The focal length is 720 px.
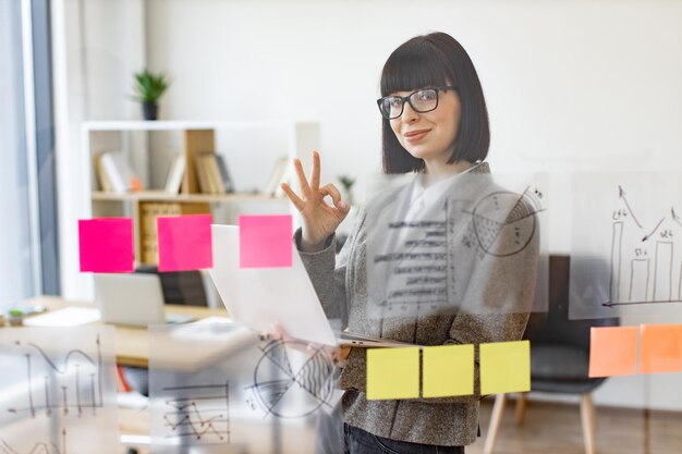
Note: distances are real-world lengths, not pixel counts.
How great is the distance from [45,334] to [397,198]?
634 millimetres

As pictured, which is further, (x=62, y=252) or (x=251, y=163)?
(x=251, y=163)

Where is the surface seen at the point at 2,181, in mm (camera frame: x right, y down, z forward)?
(-1305, -177, 2785)

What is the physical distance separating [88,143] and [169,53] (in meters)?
0.63

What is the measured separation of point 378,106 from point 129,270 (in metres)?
0.49

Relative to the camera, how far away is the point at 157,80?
3.46 metres

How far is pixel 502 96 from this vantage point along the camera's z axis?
7.27 ft

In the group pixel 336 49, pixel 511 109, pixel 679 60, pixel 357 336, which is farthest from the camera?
pixel 336 49

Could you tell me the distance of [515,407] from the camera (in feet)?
9.89

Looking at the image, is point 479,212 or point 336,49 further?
point 336,49

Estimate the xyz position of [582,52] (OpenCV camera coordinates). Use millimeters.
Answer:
(681, -492, 2037)

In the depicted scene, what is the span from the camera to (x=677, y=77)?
4.81 ft

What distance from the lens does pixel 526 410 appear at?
120 inches

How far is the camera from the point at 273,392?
1.23 m

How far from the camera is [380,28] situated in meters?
3.18

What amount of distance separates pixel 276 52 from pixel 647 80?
229 cm

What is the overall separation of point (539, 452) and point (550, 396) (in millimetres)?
492

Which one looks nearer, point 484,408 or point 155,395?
point 155,395

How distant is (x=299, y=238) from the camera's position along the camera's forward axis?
1.15m

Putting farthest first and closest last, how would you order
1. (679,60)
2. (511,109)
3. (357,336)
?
1. (511,109)
2. (679,60)
3. (357,336)

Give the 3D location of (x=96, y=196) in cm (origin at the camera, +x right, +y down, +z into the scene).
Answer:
(-110, -14, 323)

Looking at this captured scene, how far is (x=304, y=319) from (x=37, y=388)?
0.47 m

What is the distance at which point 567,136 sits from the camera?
6.74 ft
